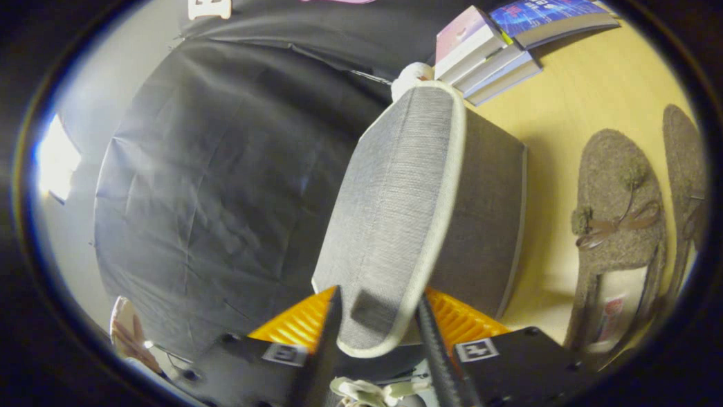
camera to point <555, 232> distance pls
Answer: 16.5 cm
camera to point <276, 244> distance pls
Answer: 75.6 cm
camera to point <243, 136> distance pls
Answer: 71.7 cm
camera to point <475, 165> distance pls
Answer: 17.6 cm
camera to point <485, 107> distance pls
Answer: 32.4 cm
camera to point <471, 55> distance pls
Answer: 24.8 cm
